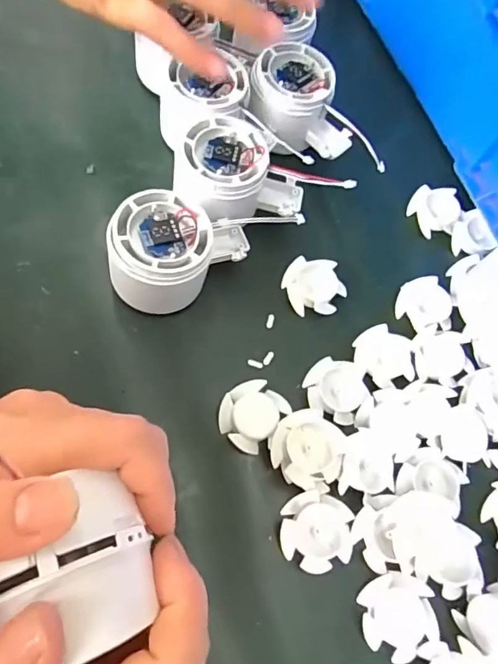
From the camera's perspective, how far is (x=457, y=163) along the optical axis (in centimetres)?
37.5

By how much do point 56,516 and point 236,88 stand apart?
287mm

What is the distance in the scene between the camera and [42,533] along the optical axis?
0.13 m

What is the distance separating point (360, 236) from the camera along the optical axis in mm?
357

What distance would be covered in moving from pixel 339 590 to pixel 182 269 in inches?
7.65

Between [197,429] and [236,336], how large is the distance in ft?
0.21

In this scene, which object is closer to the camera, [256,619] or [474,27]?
[256,619]

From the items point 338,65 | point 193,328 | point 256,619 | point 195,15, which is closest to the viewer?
point 256,619

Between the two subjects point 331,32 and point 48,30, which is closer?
point 48,30

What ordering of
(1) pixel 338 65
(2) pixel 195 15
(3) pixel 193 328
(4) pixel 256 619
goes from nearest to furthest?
(4) pixel 256 619, (3) pixel 193 328, (2) pixel 195 15, (1) pixel 338 65

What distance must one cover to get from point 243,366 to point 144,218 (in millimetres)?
106

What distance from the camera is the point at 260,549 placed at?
26.5 centimetres

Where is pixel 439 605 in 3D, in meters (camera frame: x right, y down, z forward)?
(0.103, 0.148, 0.261)

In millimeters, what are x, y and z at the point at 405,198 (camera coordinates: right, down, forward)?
(120, -102, 375)

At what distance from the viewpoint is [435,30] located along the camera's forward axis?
0.39m

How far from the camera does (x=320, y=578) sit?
0.861 ft

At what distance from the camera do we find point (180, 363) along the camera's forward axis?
0.978 feet

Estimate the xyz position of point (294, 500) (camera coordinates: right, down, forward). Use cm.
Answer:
(2.6, 9.5, 27.2)

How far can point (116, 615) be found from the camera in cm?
14.0

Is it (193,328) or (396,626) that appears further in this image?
(193,328)

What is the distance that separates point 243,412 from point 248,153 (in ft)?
0.53

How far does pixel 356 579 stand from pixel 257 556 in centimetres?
5.6

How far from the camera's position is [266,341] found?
0.31 m
